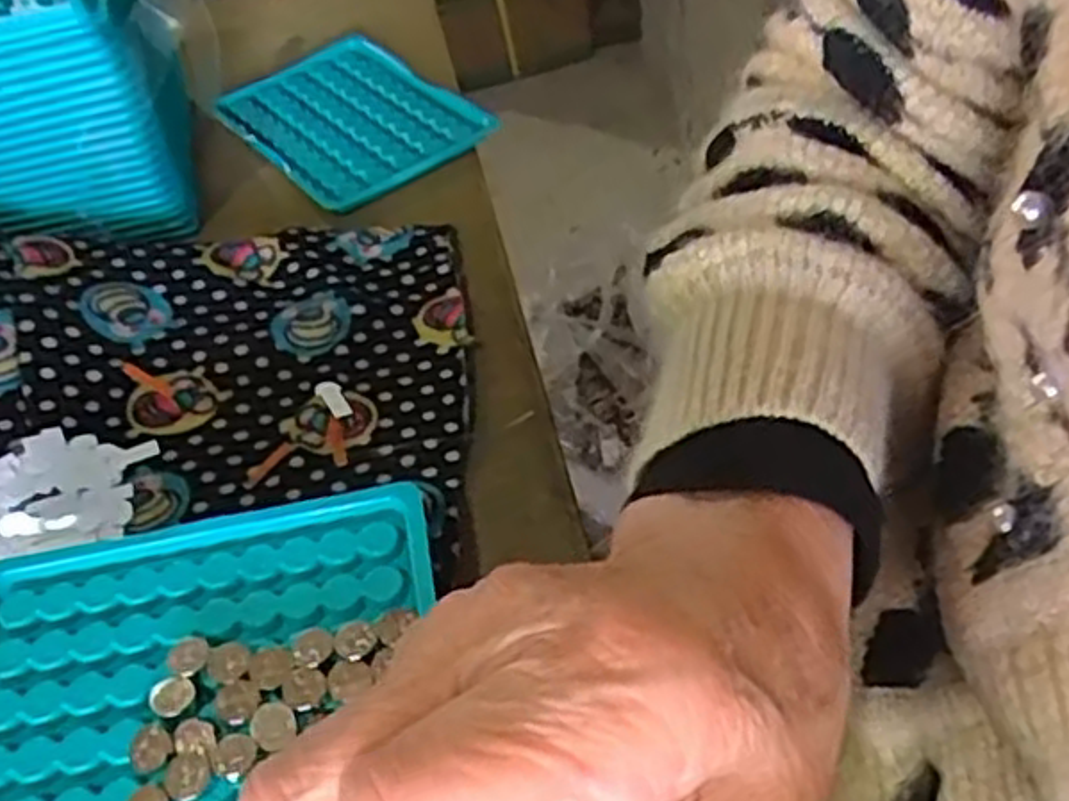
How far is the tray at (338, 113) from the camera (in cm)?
51.3
